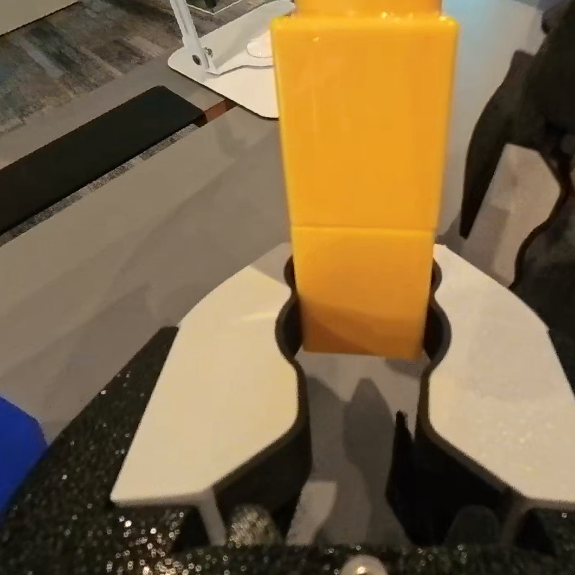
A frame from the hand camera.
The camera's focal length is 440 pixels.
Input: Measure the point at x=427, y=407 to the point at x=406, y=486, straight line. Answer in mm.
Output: 119 mm
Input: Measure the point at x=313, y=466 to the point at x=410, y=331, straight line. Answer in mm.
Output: 109 mm
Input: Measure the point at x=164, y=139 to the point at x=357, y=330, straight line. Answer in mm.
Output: 353 mm
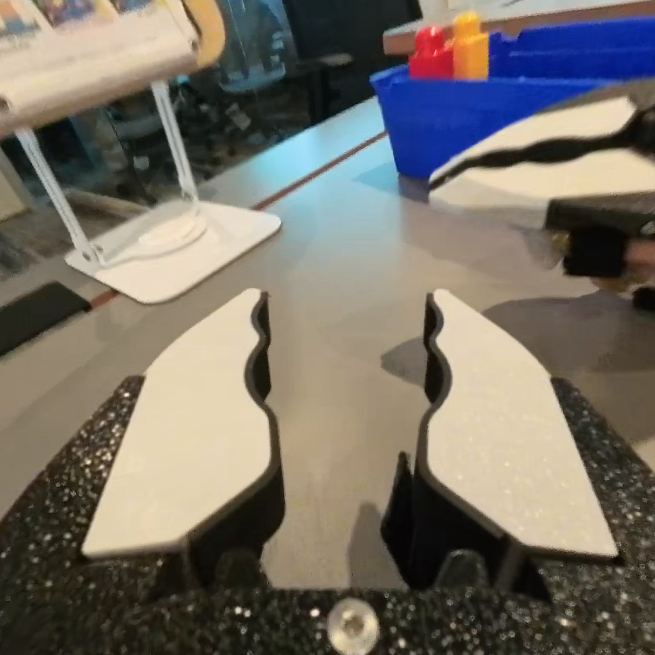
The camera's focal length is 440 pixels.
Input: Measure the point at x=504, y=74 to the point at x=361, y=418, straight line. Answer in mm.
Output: 505 mm
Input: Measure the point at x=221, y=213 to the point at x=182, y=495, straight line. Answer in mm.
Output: 486 mm
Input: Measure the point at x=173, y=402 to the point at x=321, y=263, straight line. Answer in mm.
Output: 305 mm
